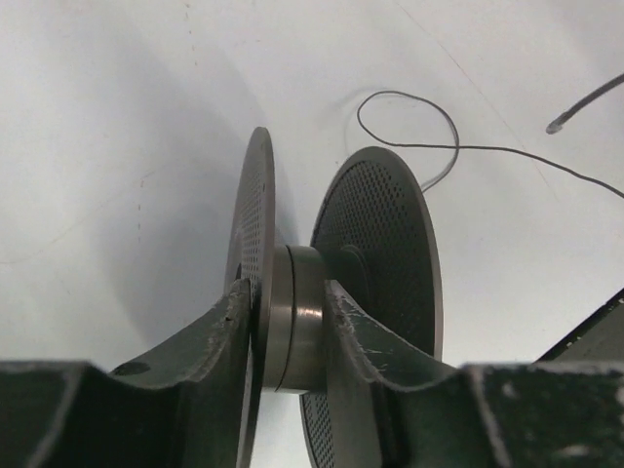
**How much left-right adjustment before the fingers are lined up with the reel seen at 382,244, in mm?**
right: 43 mm

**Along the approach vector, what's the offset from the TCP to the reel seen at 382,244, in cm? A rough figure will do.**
4 cm

